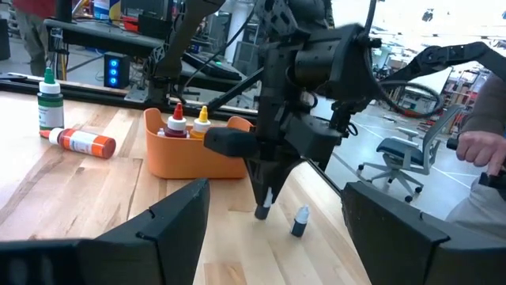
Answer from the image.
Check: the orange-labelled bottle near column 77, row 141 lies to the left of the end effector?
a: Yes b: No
a
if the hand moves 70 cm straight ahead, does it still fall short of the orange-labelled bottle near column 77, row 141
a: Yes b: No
b
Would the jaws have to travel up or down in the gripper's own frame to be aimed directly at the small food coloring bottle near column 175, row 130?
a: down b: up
a
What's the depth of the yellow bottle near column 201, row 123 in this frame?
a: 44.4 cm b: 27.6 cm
a
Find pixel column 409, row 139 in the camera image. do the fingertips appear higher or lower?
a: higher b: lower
b
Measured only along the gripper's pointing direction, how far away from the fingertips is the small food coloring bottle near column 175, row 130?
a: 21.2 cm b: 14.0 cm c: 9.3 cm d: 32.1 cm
d
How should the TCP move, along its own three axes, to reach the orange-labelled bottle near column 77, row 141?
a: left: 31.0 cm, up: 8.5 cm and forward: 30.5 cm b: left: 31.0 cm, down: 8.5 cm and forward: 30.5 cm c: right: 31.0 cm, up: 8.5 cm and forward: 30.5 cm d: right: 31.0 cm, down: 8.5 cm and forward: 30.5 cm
b
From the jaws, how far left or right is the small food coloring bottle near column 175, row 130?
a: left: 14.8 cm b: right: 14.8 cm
a
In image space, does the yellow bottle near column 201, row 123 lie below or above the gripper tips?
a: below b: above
b
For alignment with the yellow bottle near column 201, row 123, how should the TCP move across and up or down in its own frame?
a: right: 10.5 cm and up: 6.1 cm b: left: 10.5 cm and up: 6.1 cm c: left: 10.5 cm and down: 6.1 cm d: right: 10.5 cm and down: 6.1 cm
c
